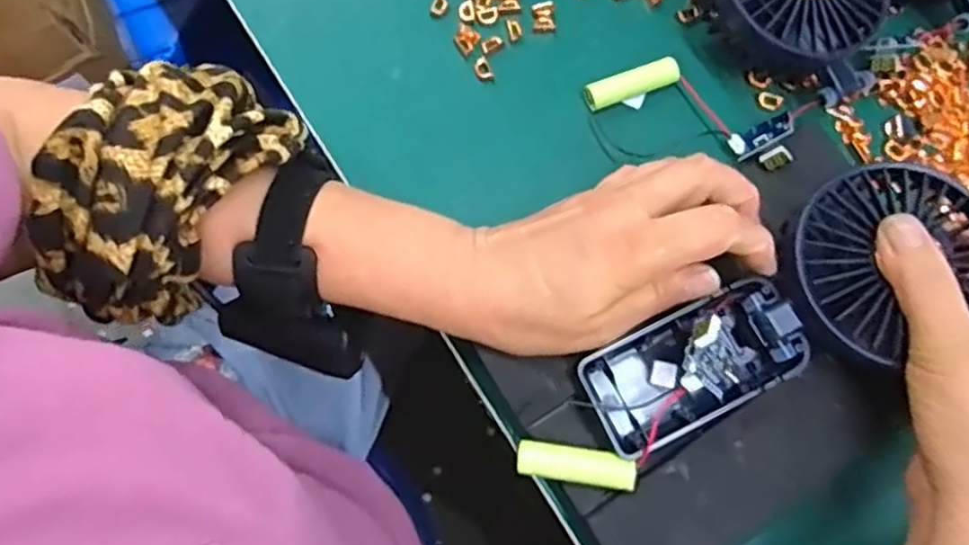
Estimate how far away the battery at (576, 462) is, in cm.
31.0
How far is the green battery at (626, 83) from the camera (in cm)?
38.4
